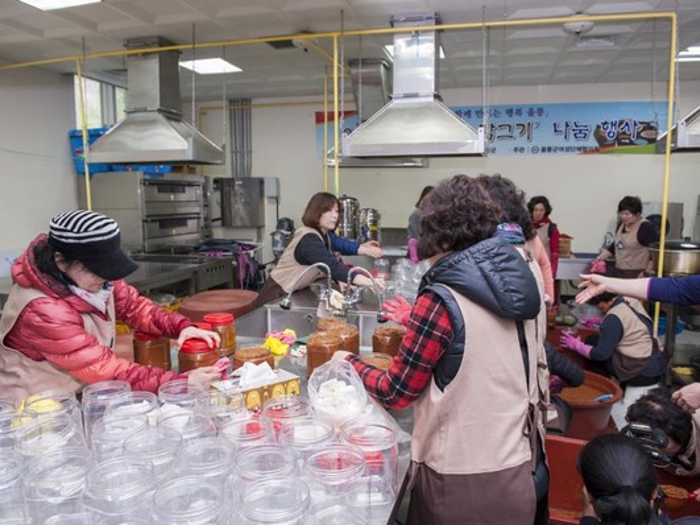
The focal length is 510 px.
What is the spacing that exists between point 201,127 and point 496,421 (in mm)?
8040

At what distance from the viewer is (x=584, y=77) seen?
21.6 feet

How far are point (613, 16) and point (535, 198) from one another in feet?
9.19

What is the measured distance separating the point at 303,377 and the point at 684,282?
1728 mm

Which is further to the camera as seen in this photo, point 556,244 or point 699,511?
point 556,244

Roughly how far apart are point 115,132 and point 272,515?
4.35 m

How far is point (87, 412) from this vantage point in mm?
1410

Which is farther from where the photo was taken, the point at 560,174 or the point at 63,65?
the point at 560,174

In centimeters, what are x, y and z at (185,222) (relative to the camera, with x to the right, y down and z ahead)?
(-210, -51, 662)

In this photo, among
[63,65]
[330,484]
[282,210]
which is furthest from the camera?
[282,210]

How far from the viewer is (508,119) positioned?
722cm

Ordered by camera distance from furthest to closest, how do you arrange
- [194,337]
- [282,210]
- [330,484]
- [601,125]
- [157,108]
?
[282,210]
[601,125]
[157,108]
[194,337]
[330,484]

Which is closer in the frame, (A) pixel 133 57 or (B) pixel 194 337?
(B) pixel 194 337

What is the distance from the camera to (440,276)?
1404 millimetres

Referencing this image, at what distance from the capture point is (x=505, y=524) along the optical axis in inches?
57.7

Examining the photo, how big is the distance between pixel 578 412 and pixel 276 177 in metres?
6.34

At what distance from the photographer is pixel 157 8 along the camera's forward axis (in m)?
4.06

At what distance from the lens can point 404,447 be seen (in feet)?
5.08

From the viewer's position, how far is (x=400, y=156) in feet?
12.4

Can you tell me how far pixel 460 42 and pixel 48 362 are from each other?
459 cm

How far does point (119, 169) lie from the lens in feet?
21.1

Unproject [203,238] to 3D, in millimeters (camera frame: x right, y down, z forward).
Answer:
(-1967, -328, 6967)

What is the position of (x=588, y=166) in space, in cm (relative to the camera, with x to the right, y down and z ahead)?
(336, -135, 713)
